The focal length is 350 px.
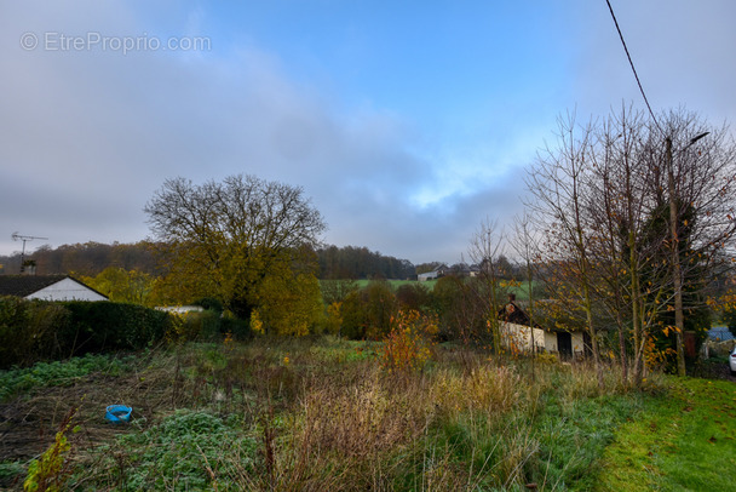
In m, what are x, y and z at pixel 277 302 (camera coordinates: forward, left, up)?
(18.05, 4.64, -2.90)

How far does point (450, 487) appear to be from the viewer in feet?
7.68

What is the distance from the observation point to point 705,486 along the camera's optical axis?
2906 millimetres

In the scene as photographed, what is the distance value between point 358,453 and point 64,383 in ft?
16.3

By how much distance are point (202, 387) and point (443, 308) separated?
24.9 meters

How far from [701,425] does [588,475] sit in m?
2.86

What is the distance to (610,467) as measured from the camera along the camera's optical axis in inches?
123

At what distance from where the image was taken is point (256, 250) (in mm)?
18125

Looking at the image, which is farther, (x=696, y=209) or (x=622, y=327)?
(x=696, y=209)

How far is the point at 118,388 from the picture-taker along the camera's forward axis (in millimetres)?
4789

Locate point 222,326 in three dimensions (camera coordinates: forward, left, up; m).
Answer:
(16.30, 6.78, -3.74)

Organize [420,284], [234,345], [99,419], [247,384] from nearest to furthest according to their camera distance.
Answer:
1. [99,419]
2. [247,384]
3. [234,345]
4. [420,284]

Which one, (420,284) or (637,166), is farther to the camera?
(420,284)

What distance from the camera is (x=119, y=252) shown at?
101 ft

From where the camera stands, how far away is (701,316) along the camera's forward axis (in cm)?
1080

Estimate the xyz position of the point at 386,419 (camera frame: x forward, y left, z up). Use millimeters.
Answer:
(3037, -162, -1504)

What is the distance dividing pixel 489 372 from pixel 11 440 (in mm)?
5292

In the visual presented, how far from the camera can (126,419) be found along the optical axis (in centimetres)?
369

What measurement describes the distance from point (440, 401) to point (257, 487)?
2.84 m

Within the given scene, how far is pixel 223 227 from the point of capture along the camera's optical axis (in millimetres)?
17922

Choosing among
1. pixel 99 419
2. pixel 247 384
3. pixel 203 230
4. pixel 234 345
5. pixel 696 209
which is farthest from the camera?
pixel 203 230

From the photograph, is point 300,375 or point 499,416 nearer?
point 499,416

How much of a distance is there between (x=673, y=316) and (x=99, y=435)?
1367 cm
